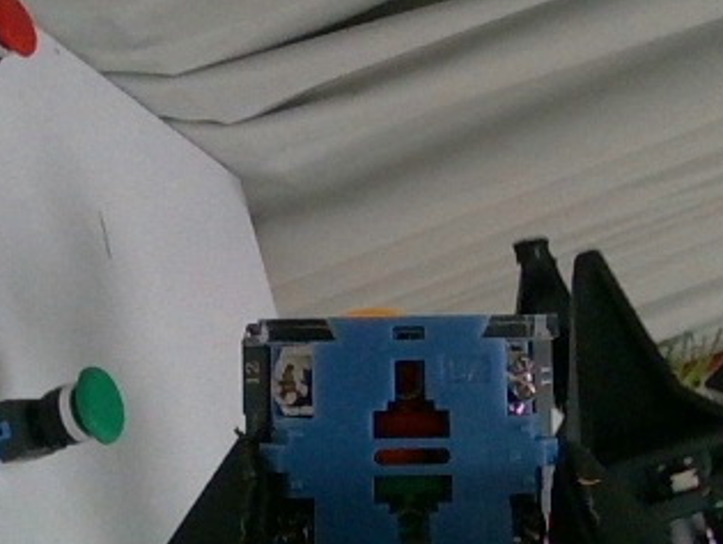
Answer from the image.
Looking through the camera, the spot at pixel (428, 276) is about 123 cm away.
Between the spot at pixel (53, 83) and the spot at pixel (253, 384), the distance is 65 cm.
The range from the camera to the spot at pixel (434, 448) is 9 cm.
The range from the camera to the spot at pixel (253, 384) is 9 cm.
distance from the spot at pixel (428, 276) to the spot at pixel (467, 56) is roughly 44 cm
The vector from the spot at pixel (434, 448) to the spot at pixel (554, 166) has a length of 100 cm.
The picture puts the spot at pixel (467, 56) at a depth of 84 cm.
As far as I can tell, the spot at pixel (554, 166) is 106 cm from the camera.
